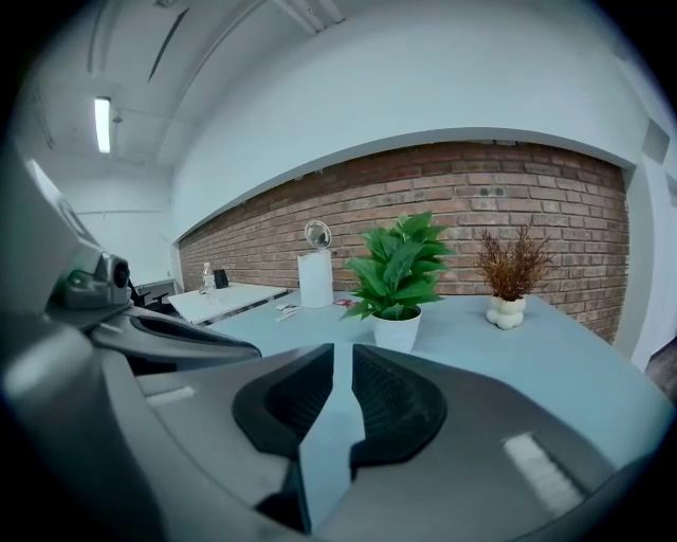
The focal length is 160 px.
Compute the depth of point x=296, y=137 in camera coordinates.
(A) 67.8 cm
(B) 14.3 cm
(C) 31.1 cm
(A)
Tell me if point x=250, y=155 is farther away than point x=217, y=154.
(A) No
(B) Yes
(A)
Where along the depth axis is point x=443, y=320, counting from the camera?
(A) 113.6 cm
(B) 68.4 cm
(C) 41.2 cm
(C)
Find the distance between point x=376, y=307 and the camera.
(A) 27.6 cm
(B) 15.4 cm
(A)
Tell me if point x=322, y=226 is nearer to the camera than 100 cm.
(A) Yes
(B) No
(A)
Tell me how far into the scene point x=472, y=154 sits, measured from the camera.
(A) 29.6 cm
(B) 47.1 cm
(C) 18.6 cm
(B)
